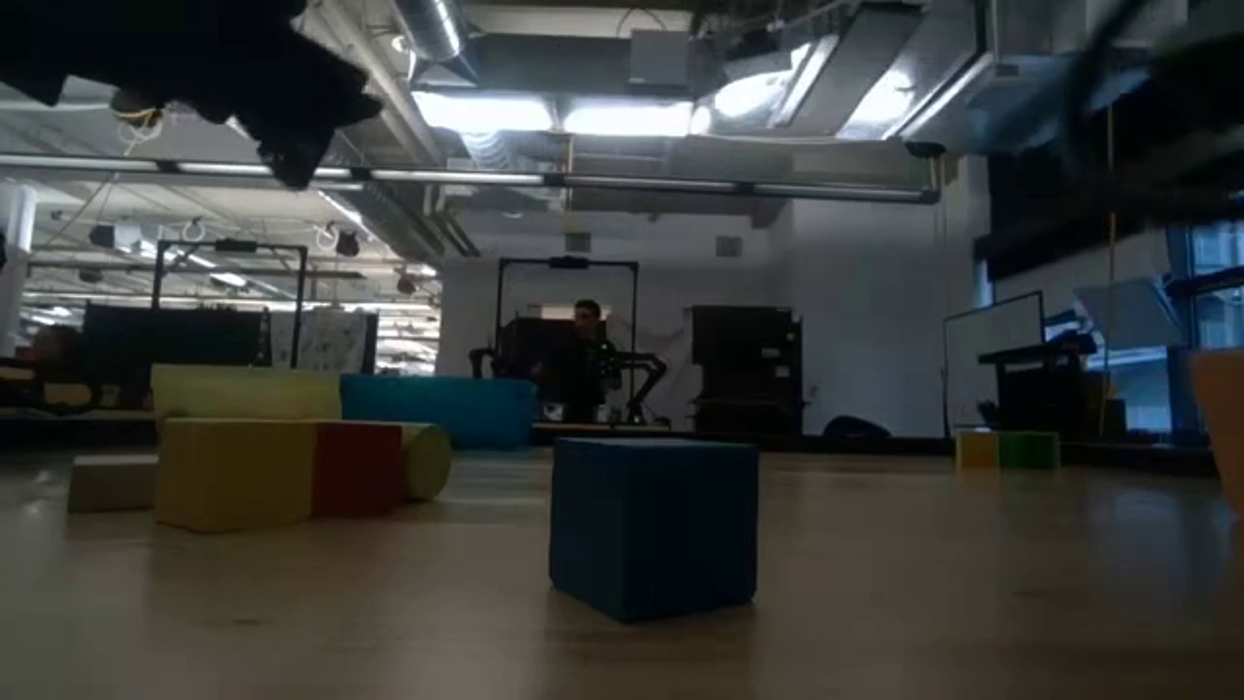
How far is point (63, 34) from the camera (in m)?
0.348
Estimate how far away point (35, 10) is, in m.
0.346
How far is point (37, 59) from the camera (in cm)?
36.6
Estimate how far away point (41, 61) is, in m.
0.367
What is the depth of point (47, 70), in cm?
37.8
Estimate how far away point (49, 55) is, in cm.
36.0
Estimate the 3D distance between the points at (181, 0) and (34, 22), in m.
0.106
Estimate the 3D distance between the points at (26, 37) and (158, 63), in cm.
9.2
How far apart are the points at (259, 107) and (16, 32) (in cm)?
12.8
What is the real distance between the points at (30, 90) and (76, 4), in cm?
6.9
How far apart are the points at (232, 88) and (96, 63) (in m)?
0.090
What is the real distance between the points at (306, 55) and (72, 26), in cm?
13.0
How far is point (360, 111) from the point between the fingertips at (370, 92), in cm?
1.3
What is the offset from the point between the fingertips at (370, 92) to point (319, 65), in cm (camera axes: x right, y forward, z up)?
-2.1, -1.7, 0.8
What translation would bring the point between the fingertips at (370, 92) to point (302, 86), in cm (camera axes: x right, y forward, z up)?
-3.0, -1.6, -0.4
